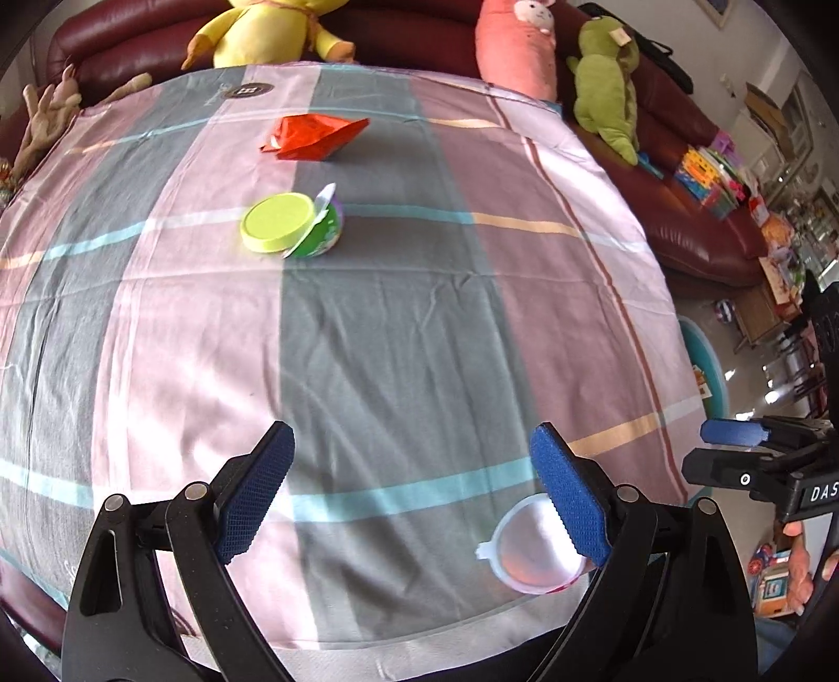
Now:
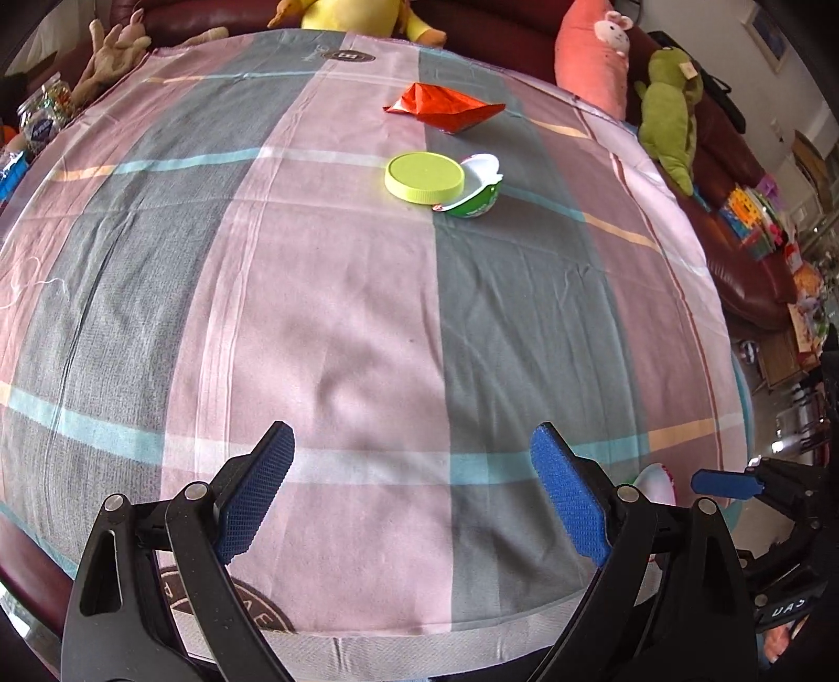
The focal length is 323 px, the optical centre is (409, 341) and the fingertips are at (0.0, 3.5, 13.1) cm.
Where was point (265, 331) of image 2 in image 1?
[144, 399]
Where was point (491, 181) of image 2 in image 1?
[319, 218]
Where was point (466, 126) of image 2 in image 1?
[332, 150]
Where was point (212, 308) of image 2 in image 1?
[111, 383]
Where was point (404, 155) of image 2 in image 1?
[263, 201]
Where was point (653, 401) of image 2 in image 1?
[555, 413]
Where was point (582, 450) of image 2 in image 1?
[448, 482]
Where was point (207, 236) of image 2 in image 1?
[104, 319]
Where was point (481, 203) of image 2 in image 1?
[317, 241]
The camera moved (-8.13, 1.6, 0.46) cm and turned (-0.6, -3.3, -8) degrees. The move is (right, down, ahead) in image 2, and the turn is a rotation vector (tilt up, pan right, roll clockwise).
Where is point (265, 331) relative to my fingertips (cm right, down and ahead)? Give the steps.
Match in image 1: (144, 399)
Lens distortion: too large to triangulate
Estimated depth: about 14.5 cm
Right of the camera: about -7.0 cm
Down from the camera: about -0.5 cm
From the fingertips = (right, down, depth) - fingertips = (-7.0, -0.5, 14.5) - (0.0, 3.5, 13.1) = (-7.0, -4.0, 1.4) cm
Between the fingers? no
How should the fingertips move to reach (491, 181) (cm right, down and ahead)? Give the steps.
Match in image 1: (319, 218)
Lens distortion: too large to triangulate
Estimated depth: about 17.2 cm
Right of the camera: about 4.9 cm
Down from the camera: about -9.6 cm
From the fingertips = (right, down, depth) - fingertips = (4.9, -9.6, 17.2) - (0.0, 3.5, 13.1) = (4.9, -13.1, 4.1) cm
Between the fingers? no
